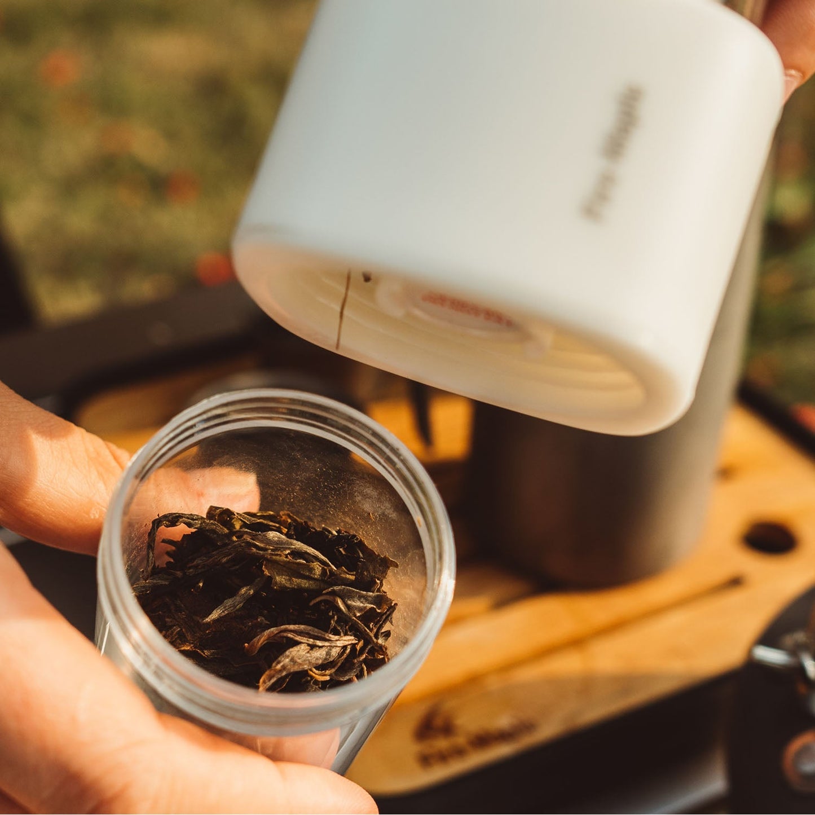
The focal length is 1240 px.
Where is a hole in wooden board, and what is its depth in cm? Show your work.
Position in the image: (770, 538)
Opposite edges: (744, 534), (797, 542)
Size in the image = √((797 − 744)² + (542 − 534)²) = 54 px
True size ≈ 1.6 cm
Distance from the camera = focal length × true size / size in the image = 1240 × 1.6 / 54 = 36.7 cm
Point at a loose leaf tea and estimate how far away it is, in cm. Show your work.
Position in the image: (270, 597)
Opposite edges: (145, 568), (390, 629)
Size in the image = √((390 − 145)² + (629 − 568)²) = 252 px
True size ≈ 4.8 cm
Distance from the camera = focal length × true size / size in the image = 1240 × 4.8 / 252 = 23.6 cm
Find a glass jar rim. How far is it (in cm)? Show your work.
Position in the image: (217, 688)
Opposite edges: (171, 701), (388, 432)
Size in the image = √((388 − 171)² + (701 − 432)²) = 346 px
True size ≈ 6.1 cm
Distance from the camera = focal length × true size / size in the image = 1240 × 6.1 / 346 = 21.9 cm
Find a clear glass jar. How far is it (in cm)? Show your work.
Position in the image: (315, 490)
Opposite edges: (278, 393), (278, 758)
Size in the image = 758 − 393 = 365 px
True size ≈ 7.1 cm
Distance from the camera = focal length × true size / size in the image = 1240 × 7.1 / 365 = 24.1 cm
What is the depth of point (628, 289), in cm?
18.4
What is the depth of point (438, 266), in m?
0.182
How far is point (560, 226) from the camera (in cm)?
18.3
